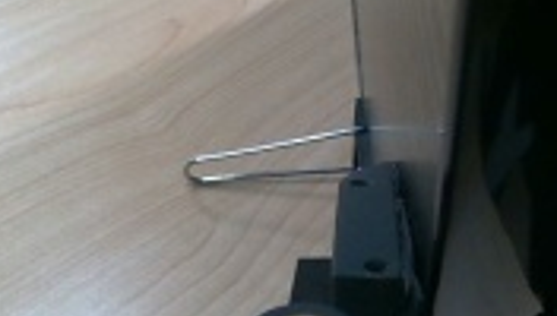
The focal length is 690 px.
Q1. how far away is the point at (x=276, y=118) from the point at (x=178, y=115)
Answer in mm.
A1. 42 millimetres

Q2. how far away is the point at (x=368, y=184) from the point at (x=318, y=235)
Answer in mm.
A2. 161 millimetres

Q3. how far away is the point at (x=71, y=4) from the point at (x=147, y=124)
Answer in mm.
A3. 76 millimetres

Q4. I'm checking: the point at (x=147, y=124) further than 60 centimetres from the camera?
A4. no

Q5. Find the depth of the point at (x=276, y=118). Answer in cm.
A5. 30.9 centimetres

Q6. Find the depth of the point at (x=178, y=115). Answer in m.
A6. 0.300 metres

